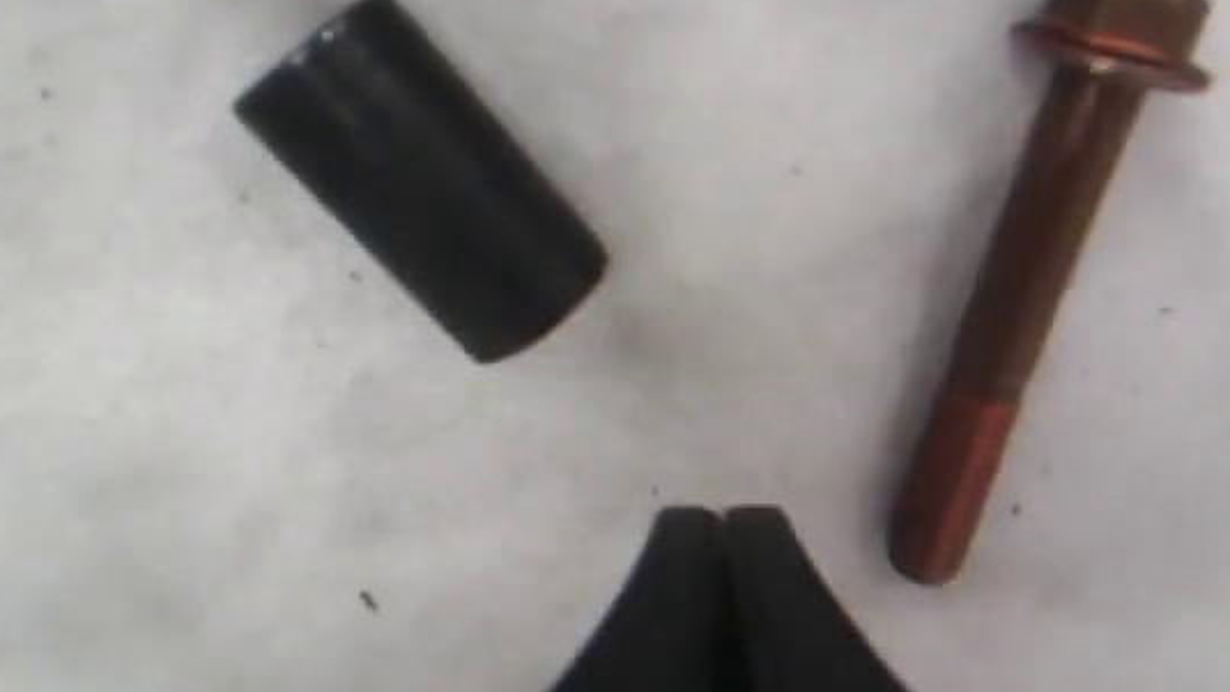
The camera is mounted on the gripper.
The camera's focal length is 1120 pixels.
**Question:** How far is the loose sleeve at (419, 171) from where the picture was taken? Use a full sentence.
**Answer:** Seen from the camera, the loose sleeve at (419, 171) lies at a depth of 10.9cm.

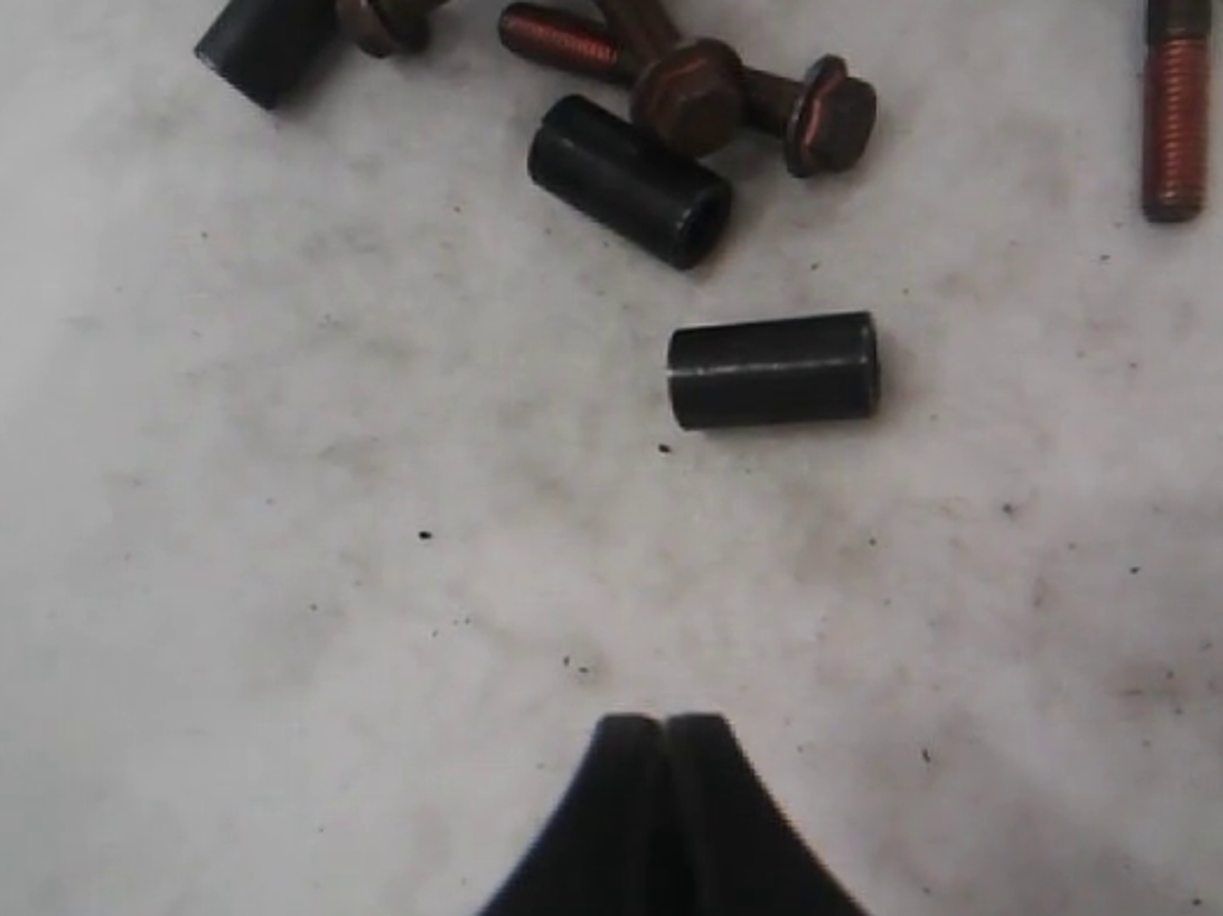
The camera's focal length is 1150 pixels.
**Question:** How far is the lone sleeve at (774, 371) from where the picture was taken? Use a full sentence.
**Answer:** Seen from the camera, the lone sleeve at (774, 371) lies at a depth of 18.8cm.

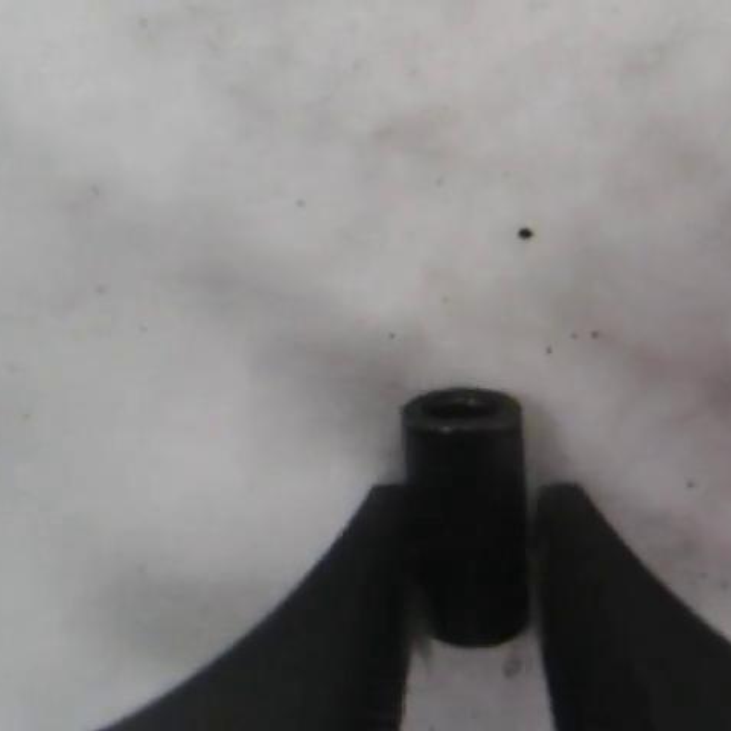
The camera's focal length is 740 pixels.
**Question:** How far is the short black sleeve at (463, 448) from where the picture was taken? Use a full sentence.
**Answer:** Seen from the camera, the short black sleeve at (463, 448) lies at a depth of 10.3cm.

